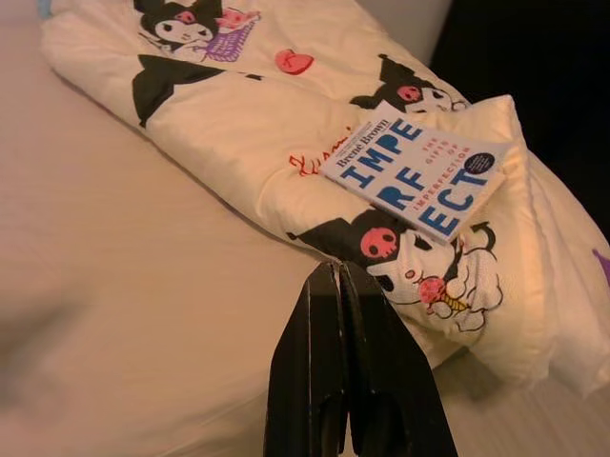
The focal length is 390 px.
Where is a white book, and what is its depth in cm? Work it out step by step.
Pixel: (412, 176)
Edges: (359, 126), (486, 200)
Size in the image = √((486 - 359)² + (200 - 126)²) = 147 px
Actual size ≈ 18.8 cm
Depth = focal length · actual size / size in the image = 390 · 18.8 / 147 = 49.9 cm
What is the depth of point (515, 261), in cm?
37.9
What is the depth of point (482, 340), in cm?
39.1
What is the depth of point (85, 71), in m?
0.558
